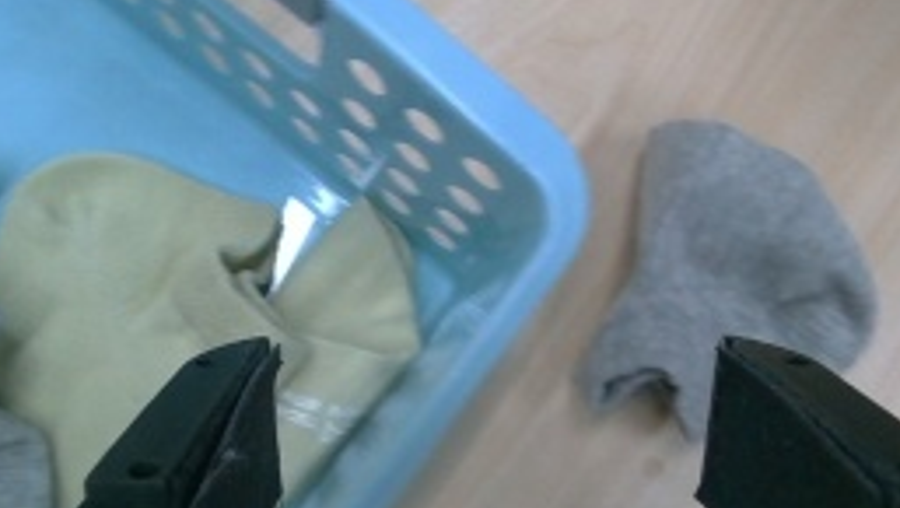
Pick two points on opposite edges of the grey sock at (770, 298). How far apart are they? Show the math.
True size ≈ 6.3 cm
Opposite edges: (639, 261), (868, 326)
Size in the image = √((868 − 639)² + (326 − 261)²) = 238 px
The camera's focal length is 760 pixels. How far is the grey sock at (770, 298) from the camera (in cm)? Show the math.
Distance = focal length × true size / size in the image = 760 × 6.3 / 238 = 20.1 cm
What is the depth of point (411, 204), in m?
0.192
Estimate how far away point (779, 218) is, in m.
0.191
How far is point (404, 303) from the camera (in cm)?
20.1
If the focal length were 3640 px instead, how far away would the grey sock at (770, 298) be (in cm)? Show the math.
Distance = focal length × true size / size in the image = 3640 × 6.3 / 238 = 96.4 cm
